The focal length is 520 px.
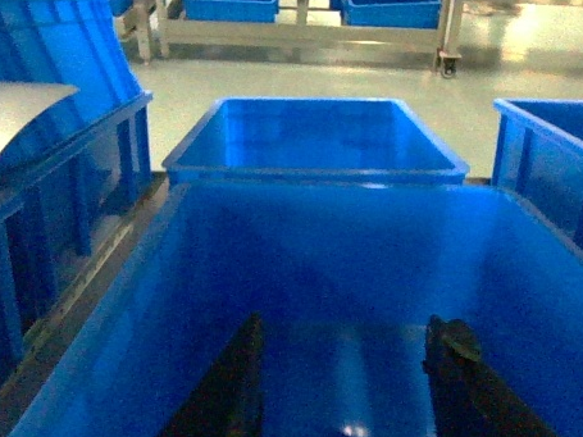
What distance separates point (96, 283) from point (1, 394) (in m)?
0.18

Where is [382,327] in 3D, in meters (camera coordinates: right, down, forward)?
(0.094, 0.113, 0.536)

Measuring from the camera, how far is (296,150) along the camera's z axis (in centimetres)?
92.5

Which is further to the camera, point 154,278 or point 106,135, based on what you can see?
point 106,135

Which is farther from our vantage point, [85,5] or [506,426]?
[85,5]

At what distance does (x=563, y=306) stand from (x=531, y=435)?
335mm

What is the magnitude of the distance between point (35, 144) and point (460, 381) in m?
0.55

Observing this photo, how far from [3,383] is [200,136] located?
36.6 centimetres

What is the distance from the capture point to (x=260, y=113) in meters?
0.91

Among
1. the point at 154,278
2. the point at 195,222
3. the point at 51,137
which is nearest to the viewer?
the point at 154,278

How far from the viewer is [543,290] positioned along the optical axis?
389 mm

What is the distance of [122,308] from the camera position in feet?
0.97

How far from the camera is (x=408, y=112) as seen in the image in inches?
31.51

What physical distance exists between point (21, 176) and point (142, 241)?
0.617ft

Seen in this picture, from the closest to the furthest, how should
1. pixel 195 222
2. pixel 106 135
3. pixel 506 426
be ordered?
1. pixel 506 426
2. pixel 195 222
3. pixel 106 135

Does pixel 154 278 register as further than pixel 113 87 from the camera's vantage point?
No

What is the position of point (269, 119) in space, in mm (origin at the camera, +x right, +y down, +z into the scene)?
(-38, -173, 911)

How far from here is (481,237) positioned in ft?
1.60

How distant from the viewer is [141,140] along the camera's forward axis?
2.846 ft

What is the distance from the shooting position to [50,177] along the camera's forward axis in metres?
0.55

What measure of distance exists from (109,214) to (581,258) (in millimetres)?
600

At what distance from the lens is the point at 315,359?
0.49 metres

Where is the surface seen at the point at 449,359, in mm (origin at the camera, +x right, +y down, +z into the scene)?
(26, 23, 85)
